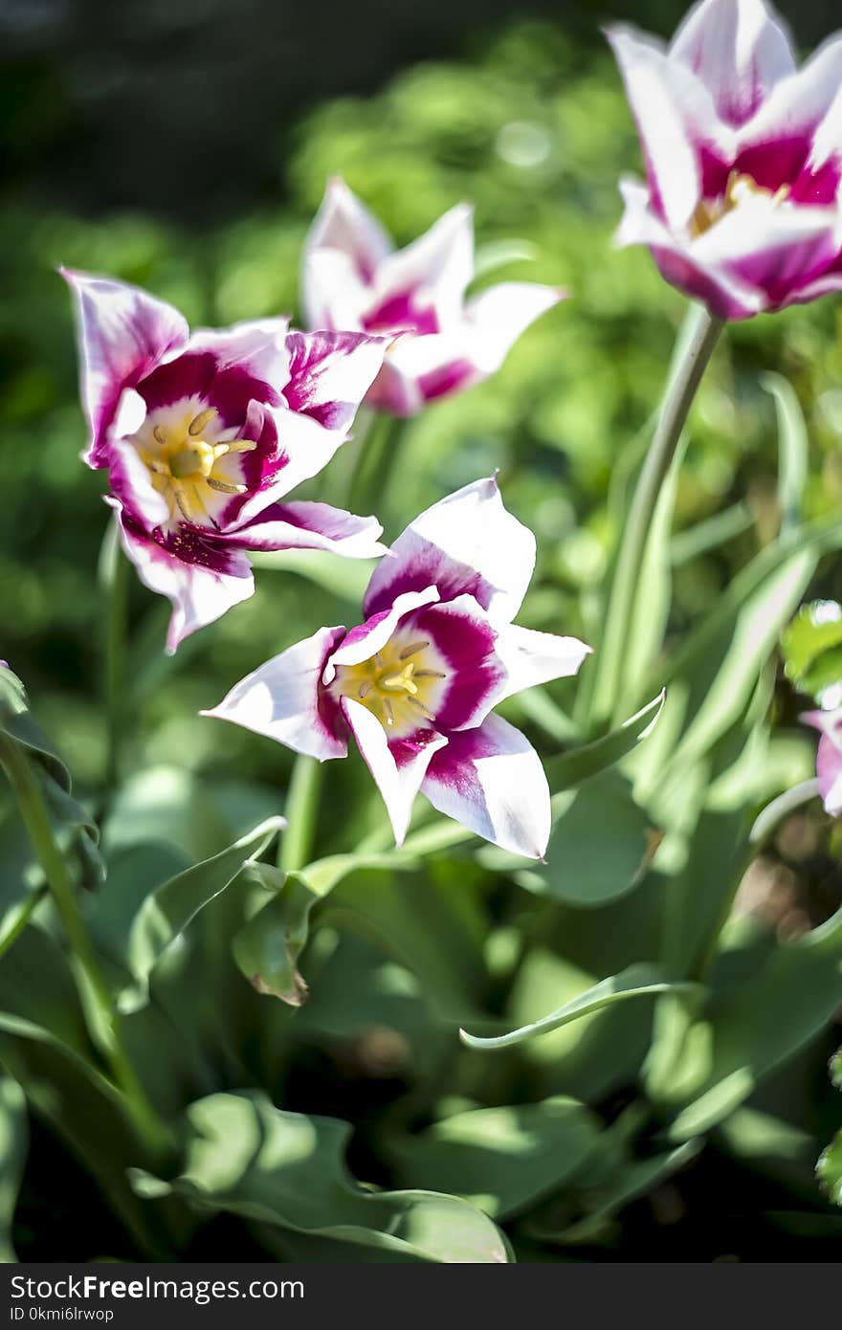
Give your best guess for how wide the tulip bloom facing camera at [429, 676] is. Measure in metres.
0.083
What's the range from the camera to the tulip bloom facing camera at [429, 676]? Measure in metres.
0.464
